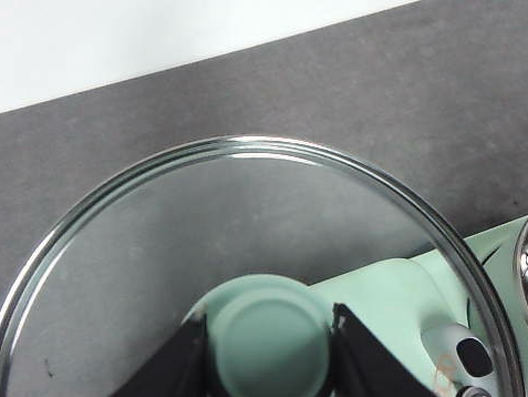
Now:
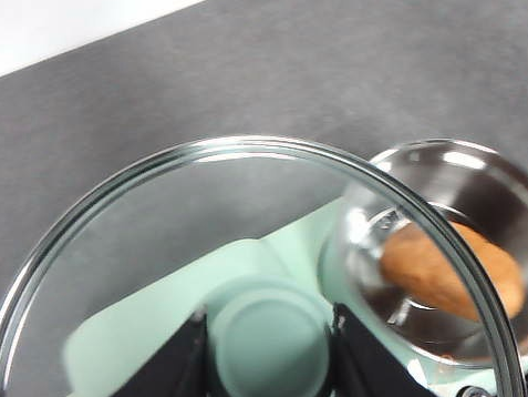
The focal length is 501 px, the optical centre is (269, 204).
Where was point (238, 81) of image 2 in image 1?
[378, 102]
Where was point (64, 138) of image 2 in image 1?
[210, 137]
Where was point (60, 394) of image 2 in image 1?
hidden
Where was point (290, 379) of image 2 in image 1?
moved
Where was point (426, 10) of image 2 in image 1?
out of view
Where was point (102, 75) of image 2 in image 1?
[248, 83]
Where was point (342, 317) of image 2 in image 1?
on the gripper
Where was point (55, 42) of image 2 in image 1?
[209, 47]
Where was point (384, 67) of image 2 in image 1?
out of view
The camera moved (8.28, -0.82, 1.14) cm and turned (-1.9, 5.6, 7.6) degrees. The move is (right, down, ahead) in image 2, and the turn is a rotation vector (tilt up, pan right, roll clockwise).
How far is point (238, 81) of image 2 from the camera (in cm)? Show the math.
Same point in image 1: (378, 102)
Lens distortion: small
Without the rotation = (378, 102) rotated by (1.9, -5.6, -7.6) degrees = (313, 76)
Disparity in x = 313 - 238 = 75 px
Pixels from centre = 313 - 269 = 44 px
Depth = (focal length × move right - pixels from centre × move ahead) / disparity = (501 × 8.28 - 44 × 1.14) / 75 = (4148.28 - 50.16) / 75 = 4098.12 / 75 = 54.6 cm
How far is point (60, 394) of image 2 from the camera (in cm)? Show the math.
Same point in image 1: hidden, so can't triangulate
Depth by eye ≈ 40.5 cm
